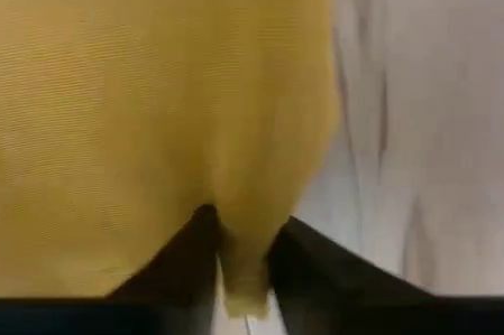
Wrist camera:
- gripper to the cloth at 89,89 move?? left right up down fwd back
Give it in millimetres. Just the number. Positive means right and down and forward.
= [-41, -39, -1]
